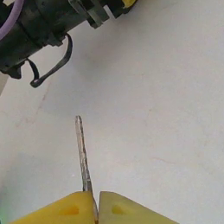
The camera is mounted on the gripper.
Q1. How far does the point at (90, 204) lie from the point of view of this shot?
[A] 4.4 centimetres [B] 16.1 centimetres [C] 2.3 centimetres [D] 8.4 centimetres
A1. D

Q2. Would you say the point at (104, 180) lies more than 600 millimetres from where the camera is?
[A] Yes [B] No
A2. B

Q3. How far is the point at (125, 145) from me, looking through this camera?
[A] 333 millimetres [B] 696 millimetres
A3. A

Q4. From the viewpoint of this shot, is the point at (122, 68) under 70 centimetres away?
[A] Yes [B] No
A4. A

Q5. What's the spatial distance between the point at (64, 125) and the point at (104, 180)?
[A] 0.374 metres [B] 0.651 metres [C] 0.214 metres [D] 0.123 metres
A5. D

